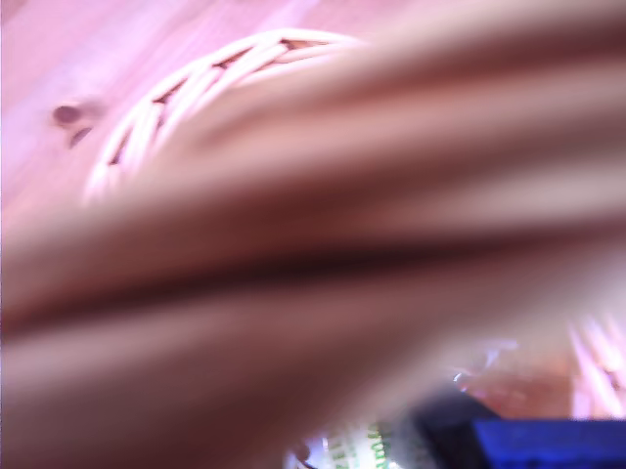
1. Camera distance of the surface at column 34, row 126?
27.1 centimeters.
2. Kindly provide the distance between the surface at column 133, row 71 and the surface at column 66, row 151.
6.6 centimeters.
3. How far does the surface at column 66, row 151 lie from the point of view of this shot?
27.0 centimeters.
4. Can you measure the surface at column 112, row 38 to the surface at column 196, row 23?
5.4 centimeters.
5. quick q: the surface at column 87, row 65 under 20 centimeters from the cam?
No.
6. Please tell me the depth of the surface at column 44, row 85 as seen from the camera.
27.6 centimeters.
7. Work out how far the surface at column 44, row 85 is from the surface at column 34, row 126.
2.8 centimeters.
